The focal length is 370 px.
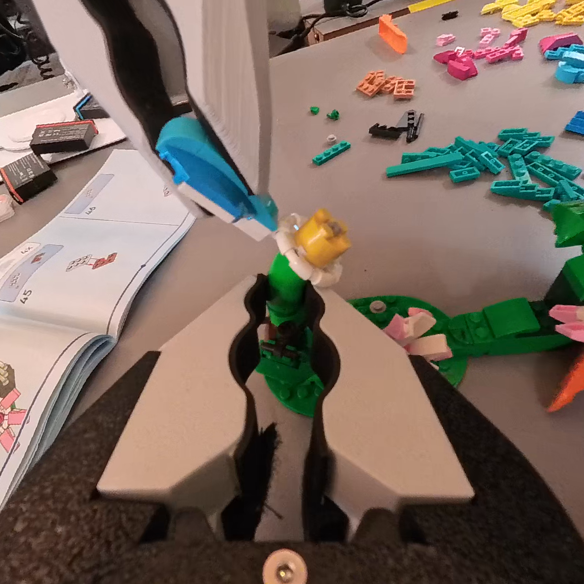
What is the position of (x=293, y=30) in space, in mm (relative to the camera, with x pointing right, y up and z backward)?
(1, 330, -497)

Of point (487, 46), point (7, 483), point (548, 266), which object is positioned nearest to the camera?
point (7, 483)

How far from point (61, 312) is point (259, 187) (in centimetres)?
18.5

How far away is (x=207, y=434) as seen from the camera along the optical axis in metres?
0.07

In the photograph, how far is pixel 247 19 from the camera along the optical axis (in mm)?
85

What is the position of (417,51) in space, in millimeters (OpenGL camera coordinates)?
(123, 234, -386)

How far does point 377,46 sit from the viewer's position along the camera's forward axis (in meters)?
0.41

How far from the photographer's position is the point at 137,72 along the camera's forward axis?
10.3cm

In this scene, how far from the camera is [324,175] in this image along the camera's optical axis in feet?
0.92

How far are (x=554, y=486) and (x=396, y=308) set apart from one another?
9.2 centimetres

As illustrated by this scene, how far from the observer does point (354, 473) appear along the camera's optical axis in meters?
0.07

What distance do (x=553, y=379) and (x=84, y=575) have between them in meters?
0.18

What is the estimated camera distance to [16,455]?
161 millimetres

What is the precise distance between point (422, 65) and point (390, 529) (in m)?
0.41

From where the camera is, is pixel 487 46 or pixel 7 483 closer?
pixel 7 483

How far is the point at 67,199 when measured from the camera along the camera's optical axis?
0.32 m

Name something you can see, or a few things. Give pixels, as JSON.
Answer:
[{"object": "green base plate", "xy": [389, 308]}]
